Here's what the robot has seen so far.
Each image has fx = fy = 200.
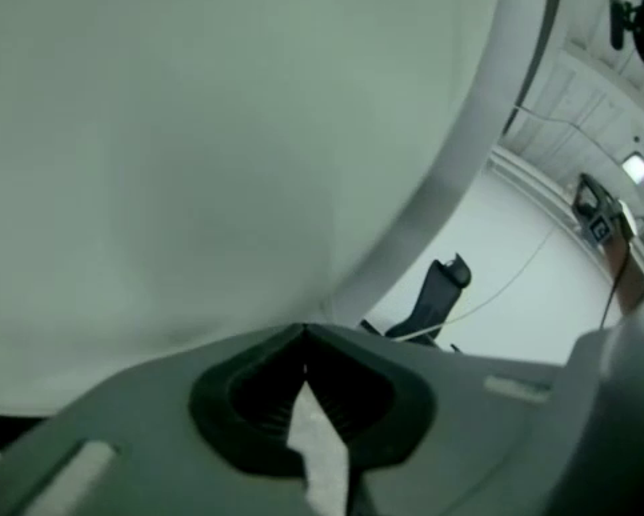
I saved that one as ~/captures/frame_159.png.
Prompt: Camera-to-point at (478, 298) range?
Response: around 6.4 feet

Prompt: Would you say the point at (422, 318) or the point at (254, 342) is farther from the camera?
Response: the point at (422, 318)

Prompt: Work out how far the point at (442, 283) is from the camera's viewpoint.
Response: around 4.3 feet

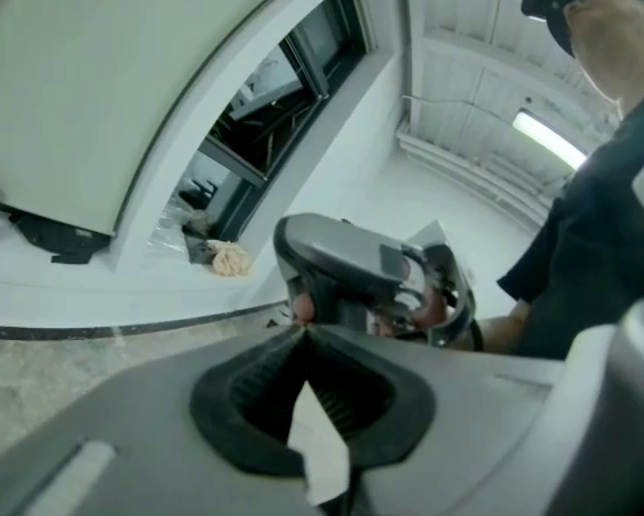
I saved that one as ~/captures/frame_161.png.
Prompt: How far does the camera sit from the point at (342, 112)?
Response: around 3.7 feet

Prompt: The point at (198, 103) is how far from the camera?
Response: around 1.4 feet

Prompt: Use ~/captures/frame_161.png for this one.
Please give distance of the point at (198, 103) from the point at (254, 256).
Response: around 3.2 feet

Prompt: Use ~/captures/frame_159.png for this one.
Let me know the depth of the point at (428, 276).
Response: around 4.2 feet

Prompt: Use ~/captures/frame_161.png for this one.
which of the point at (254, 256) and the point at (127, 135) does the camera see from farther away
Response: the point at (254, 256)

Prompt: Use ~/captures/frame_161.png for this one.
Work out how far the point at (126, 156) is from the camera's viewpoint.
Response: around 1.4 feet

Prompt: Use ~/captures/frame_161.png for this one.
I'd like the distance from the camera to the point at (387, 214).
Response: around 8.1 feet

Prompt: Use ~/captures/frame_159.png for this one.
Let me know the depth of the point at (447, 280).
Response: around 4.4 feet

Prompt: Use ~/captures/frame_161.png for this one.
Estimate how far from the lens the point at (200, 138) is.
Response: around 1.7 feet

